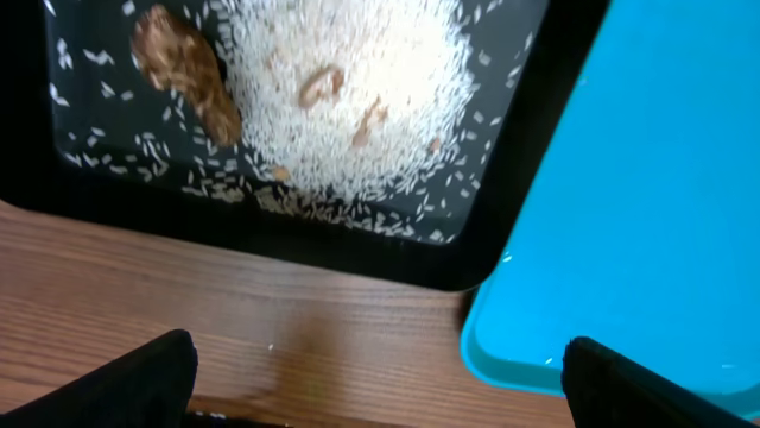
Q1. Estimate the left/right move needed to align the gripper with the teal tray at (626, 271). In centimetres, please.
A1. right 17.6 centimetres

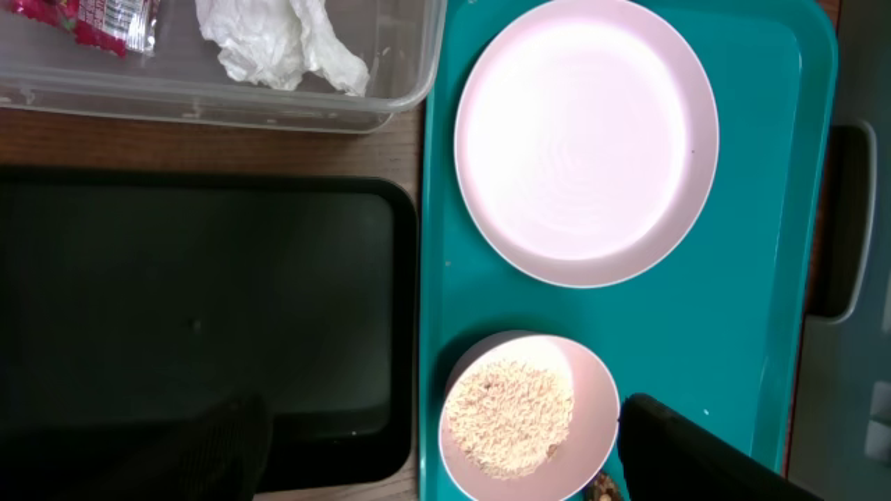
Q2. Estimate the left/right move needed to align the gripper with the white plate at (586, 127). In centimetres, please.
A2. right 9.6 centimetres

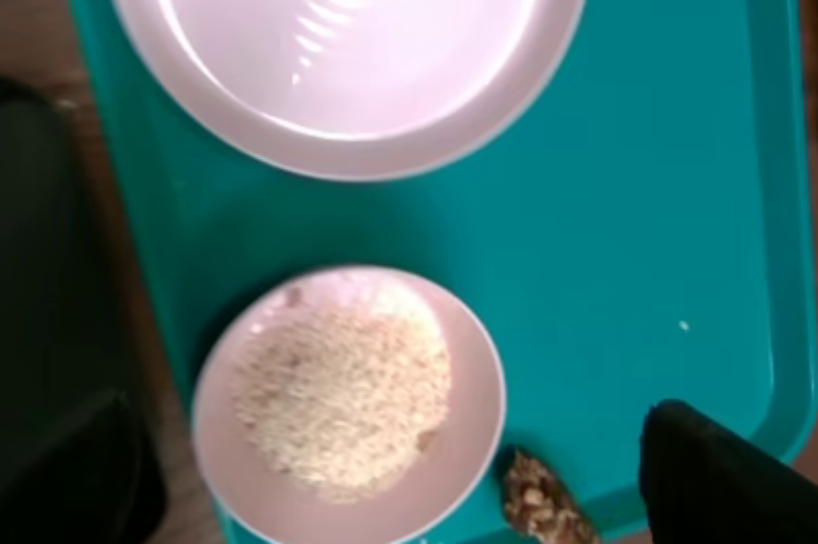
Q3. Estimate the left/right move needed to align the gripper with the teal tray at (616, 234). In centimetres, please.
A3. right 10.7 centimetres

